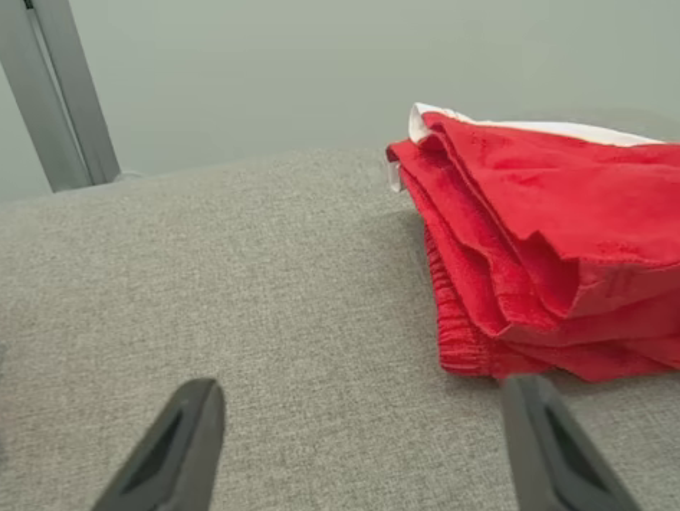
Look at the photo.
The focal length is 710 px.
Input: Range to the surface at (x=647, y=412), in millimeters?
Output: Around 221 mm.
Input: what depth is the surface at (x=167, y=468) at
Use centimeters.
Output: Its depth is about 8.6 cm.
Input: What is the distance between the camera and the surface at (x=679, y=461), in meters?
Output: The surface at (x=679, y=461) sits about 0.205 m away.
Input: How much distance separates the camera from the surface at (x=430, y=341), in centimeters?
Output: Approximately 25.4 cm.
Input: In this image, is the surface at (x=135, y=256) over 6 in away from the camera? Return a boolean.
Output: true
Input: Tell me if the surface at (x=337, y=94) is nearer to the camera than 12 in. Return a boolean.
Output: false
